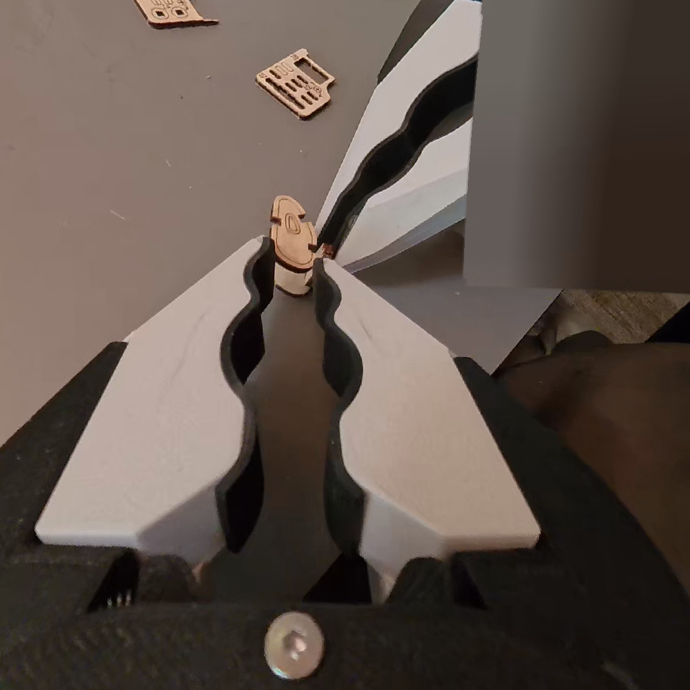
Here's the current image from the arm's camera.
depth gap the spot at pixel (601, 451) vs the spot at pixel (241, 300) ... 0.08m.
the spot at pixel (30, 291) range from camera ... 0.14m.
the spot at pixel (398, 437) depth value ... 0.08m.
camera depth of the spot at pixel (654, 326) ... 1.28m.
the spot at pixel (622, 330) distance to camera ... 1.18m.
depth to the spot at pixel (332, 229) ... 0.17m.
